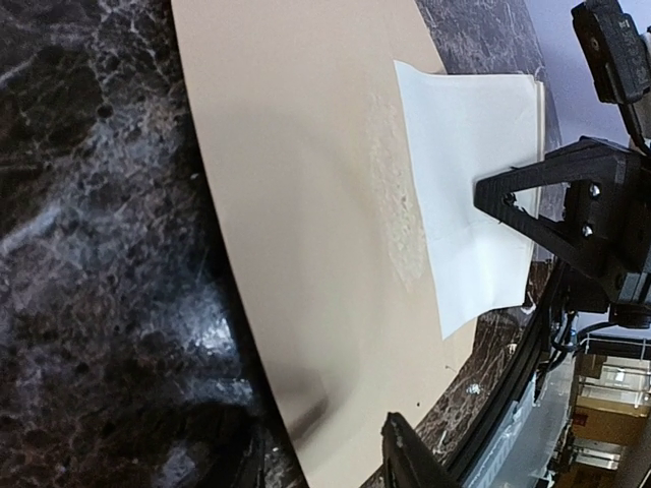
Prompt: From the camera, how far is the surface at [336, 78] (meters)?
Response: 0.112 m

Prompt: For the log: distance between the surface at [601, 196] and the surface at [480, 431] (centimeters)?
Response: 18.7 cm

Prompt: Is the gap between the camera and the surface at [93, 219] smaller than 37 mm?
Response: no

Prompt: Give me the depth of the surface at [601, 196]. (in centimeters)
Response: 12.7 cm

